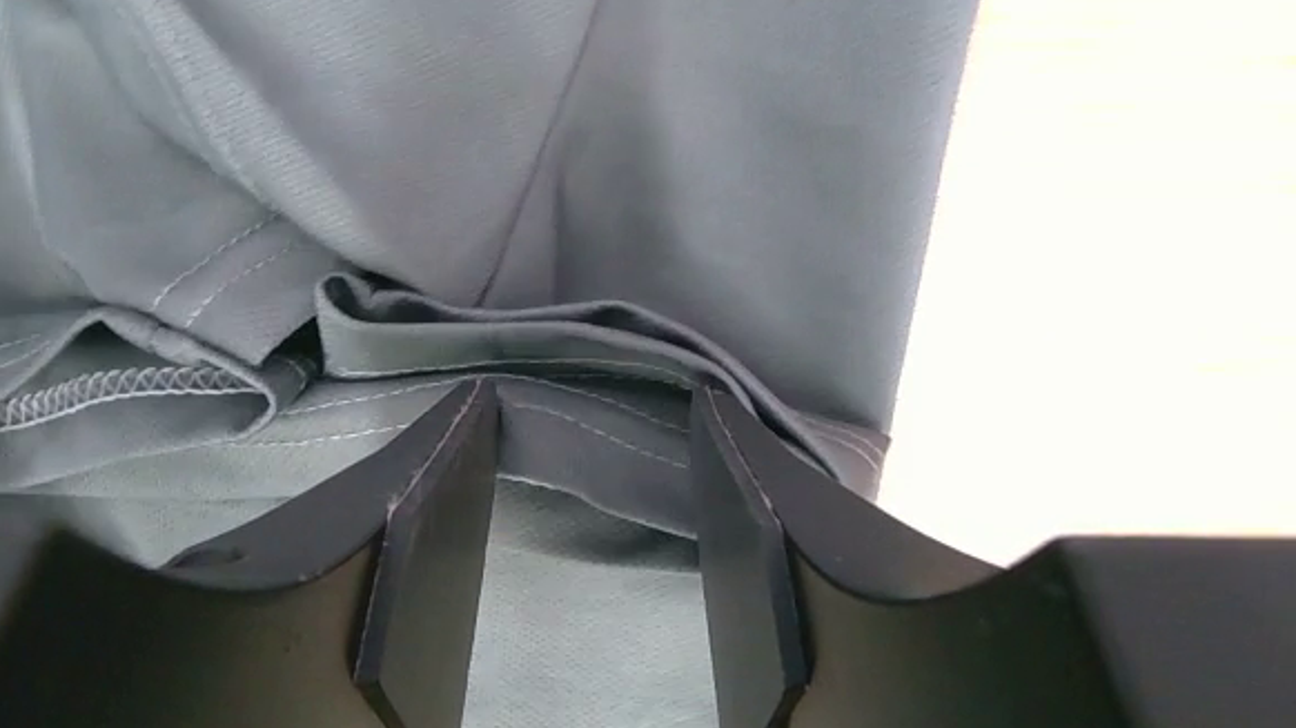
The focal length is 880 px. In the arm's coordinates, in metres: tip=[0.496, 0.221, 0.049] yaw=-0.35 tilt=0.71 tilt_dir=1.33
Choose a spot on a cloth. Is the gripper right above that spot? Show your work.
Cloth: at (321, 94)
Where the gripper would land: (593, 396)
Offset right in the image ≈ -0.048 m
Offset up in the image ≈ 0.054 m
Image right, in the arm's axes = (cos(yaw), sin(yaw)) = (cos(-0.35), sin(-0.35)) = (0.939, -0.343)
Image up, in the arm's axes = (-sin(yaw), cos(yaw)) = (0.343, 0.939)
Move = offset right × image right + offset up × image up = -0.048 × (0.939, -0.343) + 0.054 × (0.343, 0.939) = (-0.027, 0.067) m
Goal = tip + move = (0.496, 0.221) + (-0.027, 0.067) = (0.469, 0.288) m
Length of the move = √((-0.027)² + 0.067²) = 0.072 m
Lined up (within 0.02 m)? 0.072 ≥ 0.02, so no
